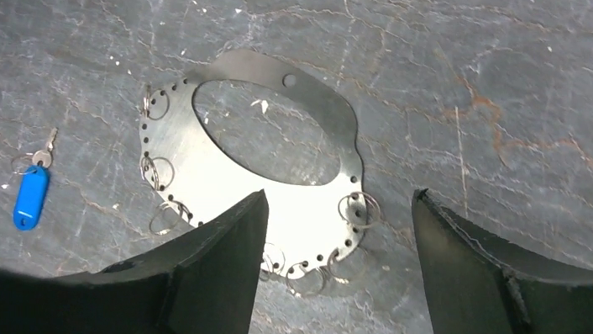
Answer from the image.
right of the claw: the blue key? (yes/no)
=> No
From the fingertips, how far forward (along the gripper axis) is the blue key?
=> Something like 7.1cm.
